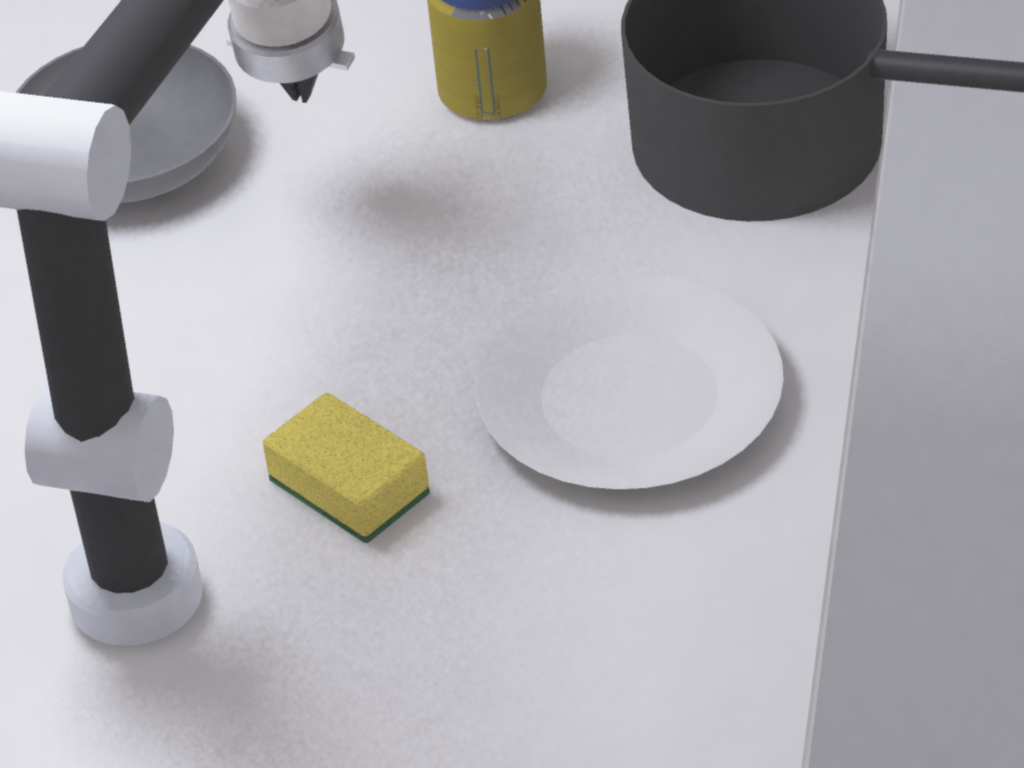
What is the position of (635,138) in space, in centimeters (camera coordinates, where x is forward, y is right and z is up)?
(242.6, 9.4, 18.8)

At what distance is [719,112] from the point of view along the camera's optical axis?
2.322 meters

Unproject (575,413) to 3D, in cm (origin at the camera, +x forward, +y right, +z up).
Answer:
(225.4, 4.5, -2.1)

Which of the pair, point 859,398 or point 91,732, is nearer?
point 91,732

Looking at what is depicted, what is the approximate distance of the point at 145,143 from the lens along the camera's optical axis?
98.74 inches

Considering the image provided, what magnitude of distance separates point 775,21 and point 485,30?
0.238 m

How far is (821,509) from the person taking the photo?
2175 mm

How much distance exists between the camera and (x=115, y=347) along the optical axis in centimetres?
199.0

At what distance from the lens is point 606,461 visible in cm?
221.4

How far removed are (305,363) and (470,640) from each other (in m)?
0.303

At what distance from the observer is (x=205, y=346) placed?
2.339 meters

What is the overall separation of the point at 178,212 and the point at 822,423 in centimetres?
54.7

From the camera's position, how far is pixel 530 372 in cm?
228.2

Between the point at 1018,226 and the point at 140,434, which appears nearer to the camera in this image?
the point at 140,434

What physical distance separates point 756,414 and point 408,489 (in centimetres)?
25.0

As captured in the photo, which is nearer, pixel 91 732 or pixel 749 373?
pixel 91 732

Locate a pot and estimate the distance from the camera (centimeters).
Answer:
(765, 66), 252.0 centimeters

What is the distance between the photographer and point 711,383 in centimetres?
226.6
